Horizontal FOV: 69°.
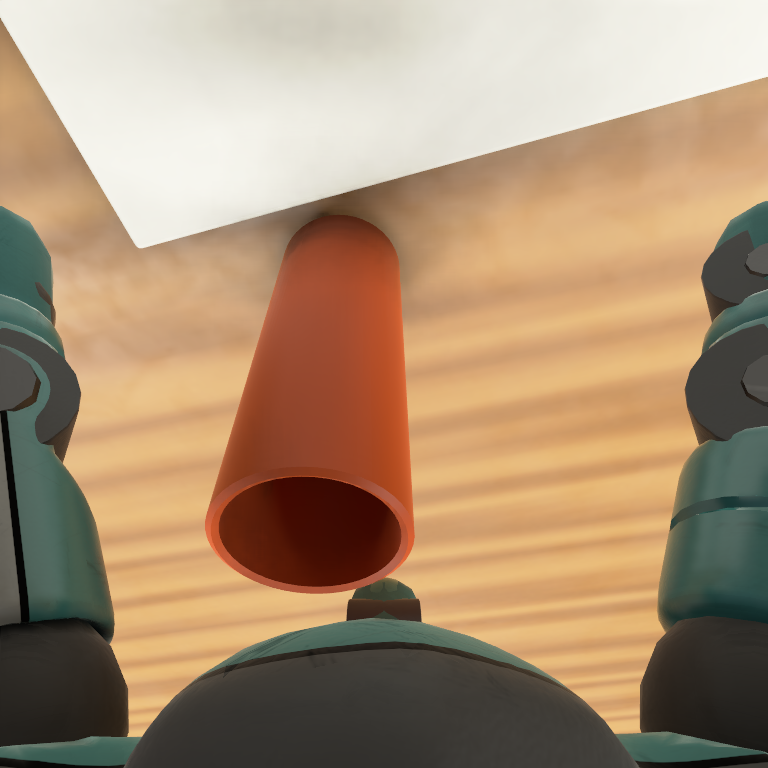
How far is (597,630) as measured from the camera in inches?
16.54

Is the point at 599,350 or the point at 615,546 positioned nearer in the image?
the point at 599,350

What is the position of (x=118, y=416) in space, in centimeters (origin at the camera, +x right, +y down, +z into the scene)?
(-13.4, 1.6, 28.0)

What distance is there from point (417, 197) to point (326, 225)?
36 millimetres

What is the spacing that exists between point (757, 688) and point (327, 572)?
0.356 feet

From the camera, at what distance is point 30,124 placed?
19.3 cm

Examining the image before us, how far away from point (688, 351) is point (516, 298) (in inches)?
3.47

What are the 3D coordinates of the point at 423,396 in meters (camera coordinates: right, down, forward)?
(0.019, 0.006, 0.272)

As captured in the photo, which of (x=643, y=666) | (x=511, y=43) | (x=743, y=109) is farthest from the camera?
(x=643, y=666)

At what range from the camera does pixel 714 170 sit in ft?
0.670

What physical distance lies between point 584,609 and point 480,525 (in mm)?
131

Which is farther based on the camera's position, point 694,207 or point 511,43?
point 694,207

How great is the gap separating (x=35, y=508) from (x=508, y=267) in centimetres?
20.0

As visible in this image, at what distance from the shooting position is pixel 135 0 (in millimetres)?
159

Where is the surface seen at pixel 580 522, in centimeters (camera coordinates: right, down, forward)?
(11.9, 8.4, 33.6)

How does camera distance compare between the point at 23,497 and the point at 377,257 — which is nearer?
the point at 23,497

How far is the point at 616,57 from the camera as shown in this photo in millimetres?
168

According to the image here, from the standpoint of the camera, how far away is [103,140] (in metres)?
0.182

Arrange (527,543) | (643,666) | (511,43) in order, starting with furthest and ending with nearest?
1. (643,666)
2. (527,543)
3. (511,43)

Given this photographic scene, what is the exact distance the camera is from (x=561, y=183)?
207 mm

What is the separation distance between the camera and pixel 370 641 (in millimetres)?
33

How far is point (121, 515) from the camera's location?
0.330 meters

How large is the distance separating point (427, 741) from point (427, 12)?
7.21 inches
